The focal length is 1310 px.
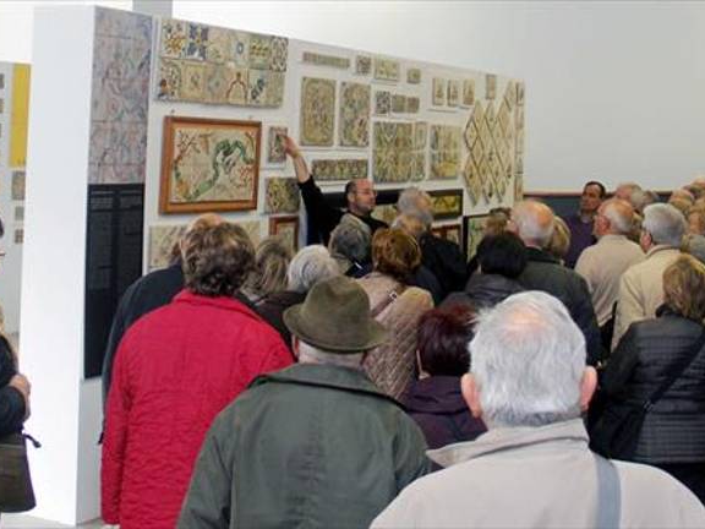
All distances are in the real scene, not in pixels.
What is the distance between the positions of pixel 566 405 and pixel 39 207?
17.9 feet

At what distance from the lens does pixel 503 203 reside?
1296 centimetres

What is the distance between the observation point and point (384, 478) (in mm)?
3423

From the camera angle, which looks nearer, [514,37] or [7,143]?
[7,143]

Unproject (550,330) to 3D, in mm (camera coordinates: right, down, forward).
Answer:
(366, 121, 2421)

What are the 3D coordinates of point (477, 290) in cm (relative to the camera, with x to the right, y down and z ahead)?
(60, 13, 625)

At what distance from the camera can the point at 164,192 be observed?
7.64 meters

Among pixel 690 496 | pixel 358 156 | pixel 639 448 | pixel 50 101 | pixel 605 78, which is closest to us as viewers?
pixel 690 496

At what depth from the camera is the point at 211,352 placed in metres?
4.35

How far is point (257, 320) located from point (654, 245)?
3340mm

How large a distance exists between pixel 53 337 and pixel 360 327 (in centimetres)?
409

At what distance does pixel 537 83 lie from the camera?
16.5 metres

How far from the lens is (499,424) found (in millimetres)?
2379

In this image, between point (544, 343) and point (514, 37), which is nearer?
point (544, 343)

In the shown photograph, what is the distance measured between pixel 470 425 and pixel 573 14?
12767 mm

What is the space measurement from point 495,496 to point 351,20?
52.0ft

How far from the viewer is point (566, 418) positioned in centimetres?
237

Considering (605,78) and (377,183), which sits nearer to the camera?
(377,183)

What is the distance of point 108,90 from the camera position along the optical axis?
7272 millimetres

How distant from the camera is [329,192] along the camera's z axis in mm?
9448

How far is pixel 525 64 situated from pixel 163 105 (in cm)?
970

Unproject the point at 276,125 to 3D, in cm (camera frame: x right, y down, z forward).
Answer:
(-51, -92, 873)

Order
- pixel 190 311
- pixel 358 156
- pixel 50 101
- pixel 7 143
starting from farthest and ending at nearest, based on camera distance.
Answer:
pixel 7 143
pixel 358 156
pixel 50 101
pixel 190 311
